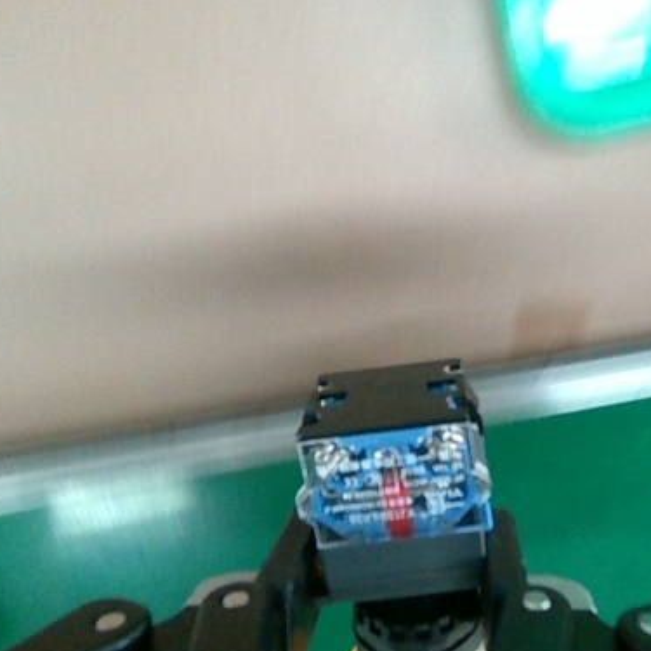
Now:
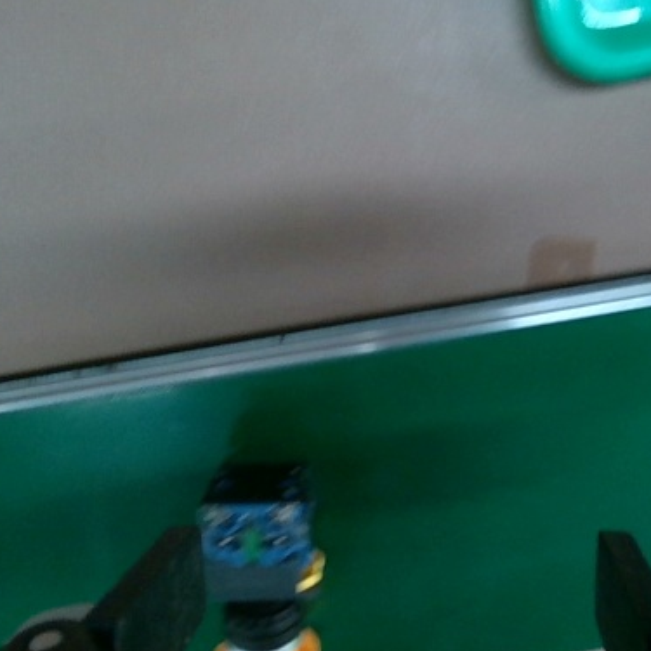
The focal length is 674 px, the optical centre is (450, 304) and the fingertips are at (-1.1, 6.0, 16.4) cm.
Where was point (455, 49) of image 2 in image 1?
[426, 110]
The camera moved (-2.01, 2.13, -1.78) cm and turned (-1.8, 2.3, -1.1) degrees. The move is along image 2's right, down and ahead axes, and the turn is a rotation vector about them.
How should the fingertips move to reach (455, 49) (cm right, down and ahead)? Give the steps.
Match in image 1: (426, 110)
Lens distortion: small
With the camera's turn undone = (426, 110) rotated by (1.8, -2.3, 1.1) degrees = (402, 86)
Parallax in x = 402 - 455 = -53 px
Pixels from centre = 402 - 450 = -48 px
Depth = (focal length × move right - pixels from centre × move ahead) / parallax = (674 × (-2.01) - (-48) × (-1.78)) / (-53) = (-1354.74 - 85.44) / (-53) = -1440.18 / (-53) = 27.2 cm
Right of the camera = (x - centre x) × depth / focal length = (455 - 450) × 27.2 / 674 = 0.2 cm
Down from the camera = (y - centre y) × depth / focal length = (49 - 304) × 27.2 / 674 = -10.3 cm
Offset = (right, down, depth) - fingertips = (0.2, -10.3, 27.2) - (-1.1, 6.0, 16.4) = (1.3, -16.3, 10.8) cm
Would the fingertips close on that exact spot? no
